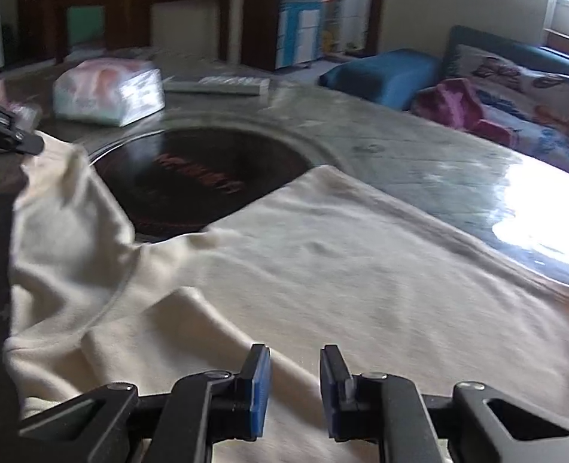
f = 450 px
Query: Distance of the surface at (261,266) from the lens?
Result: The camera is 29.5 centimetres from the surface at (261,266).
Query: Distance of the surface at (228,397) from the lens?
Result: The camera is 9.8 centimetres from the surface at (228,397).
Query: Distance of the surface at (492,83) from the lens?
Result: The camera is 155.3 centimetres from the surface at (492,83).
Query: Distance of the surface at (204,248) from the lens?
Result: The camera is 30.9 centimetres from the surface at (204,248).
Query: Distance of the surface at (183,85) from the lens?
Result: The camera is 62.3 centimetres from the surface at (183,85).
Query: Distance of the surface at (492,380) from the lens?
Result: The camera is 21.9 centimetres from the surface at (492,380).
